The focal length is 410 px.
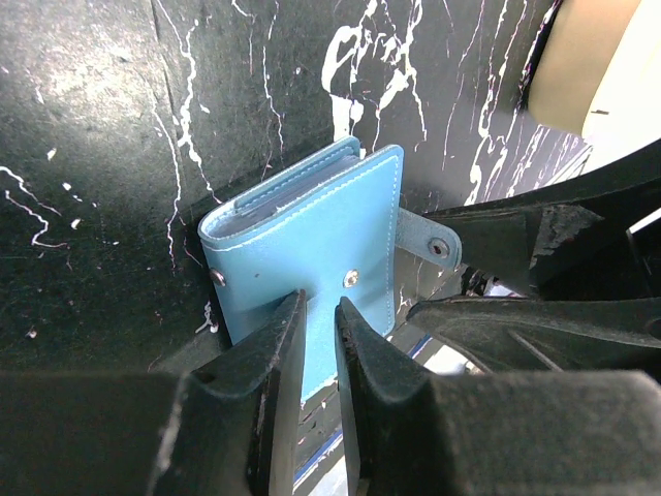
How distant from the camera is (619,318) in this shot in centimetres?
12.7

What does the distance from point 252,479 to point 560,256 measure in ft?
0.593

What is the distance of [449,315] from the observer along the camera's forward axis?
5.89 inches

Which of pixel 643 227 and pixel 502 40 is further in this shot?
pixel 502 40

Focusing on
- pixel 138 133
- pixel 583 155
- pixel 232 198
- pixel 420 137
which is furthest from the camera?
pixel 583 155

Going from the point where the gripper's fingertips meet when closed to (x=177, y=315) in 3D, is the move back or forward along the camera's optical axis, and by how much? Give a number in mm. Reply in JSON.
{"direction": "back", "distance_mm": 21}

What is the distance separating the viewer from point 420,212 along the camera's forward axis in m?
0.237

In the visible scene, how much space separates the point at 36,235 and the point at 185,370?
0.244ft

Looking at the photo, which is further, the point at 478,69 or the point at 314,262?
the point at 478,69

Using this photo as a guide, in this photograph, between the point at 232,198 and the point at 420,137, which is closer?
the point at 232,198

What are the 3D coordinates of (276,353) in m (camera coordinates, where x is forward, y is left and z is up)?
(0.089, 0.010, -0.023)

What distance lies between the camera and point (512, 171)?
35.1 centimetres

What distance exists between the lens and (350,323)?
4.38 inches

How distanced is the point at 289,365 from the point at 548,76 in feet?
0.876

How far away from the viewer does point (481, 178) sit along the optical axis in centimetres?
29.5

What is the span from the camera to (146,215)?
0.339 feet

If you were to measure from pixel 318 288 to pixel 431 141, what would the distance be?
10.5 centimetres

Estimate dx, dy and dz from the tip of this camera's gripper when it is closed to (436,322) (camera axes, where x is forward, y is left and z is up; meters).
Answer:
(0.004, -0.045, -0.008)

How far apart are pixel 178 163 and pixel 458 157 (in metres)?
0.185

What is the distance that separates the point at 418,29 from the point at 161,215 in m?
0.120

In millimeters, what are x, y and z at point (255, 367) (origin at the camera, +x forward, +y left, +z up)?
(81, 14, -23)

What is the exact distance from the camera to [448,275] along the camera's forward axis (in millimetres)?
349

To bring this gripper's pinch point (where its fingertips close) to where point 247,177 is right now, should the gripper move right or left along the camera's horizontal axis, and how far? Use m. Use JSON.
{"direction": "left", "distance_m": 0.021}

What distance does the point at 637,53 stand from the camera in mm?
327

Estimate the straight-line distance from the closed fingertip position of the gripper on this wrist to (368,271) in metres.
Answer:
0.030

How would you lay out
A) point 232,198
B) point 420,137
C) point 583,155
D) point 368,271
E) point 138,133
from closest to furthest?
point 138,133
point 232,198
point 368,271
point 420,137
point 583,155

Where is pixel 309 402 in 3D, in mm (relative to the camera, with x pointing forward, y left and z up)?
(247, 8, -93)
